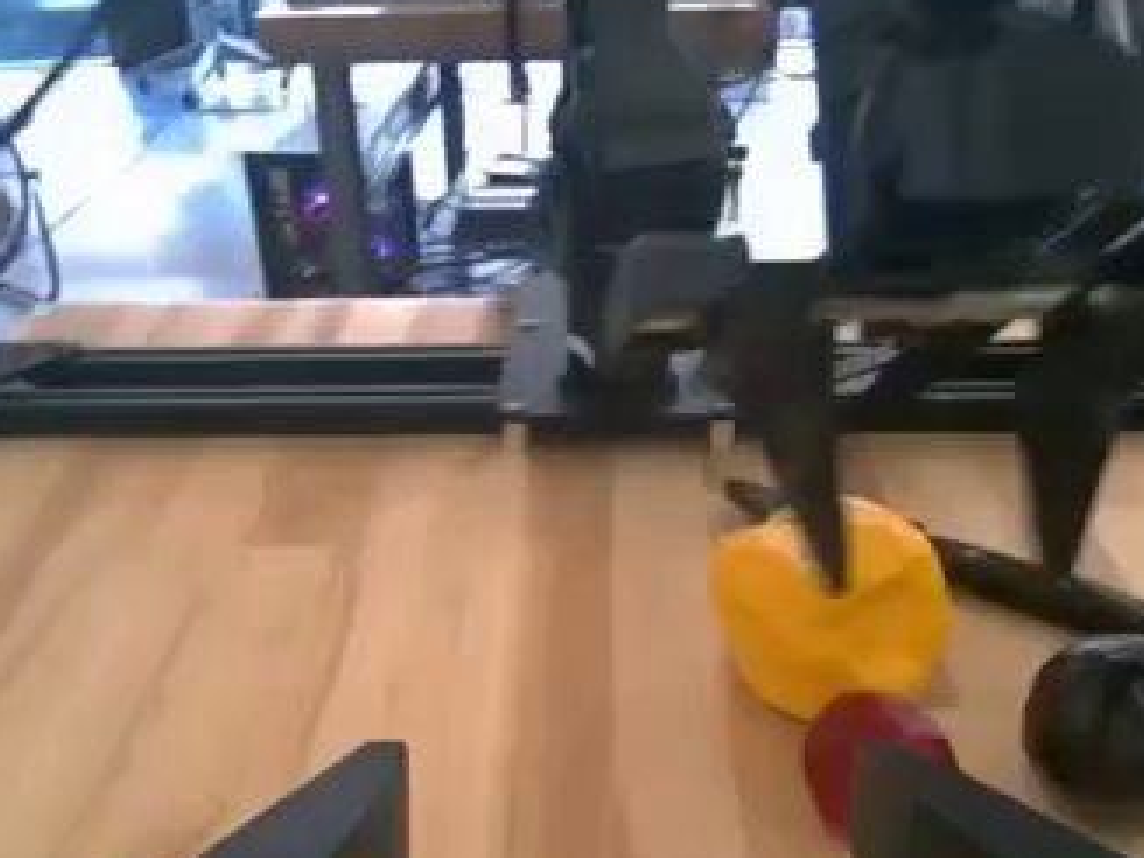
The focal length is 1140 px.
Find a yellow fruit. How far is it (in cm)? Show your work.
Location: (823, 642)
Endpoints: (726, 632), (941, 583)
Span in pixels = √((941 − 726)² + (632 − 583)²) = 221 px
Physical span ≈ 7.7 cm
Depth = focal length × physical span ÷ span in pixels = 1140 × 7.7 ÷ 221 = 39.7 cm
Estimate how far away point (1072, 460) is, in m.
0.322
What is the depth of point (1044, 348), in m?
0.337
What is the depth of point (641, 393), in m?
0.591
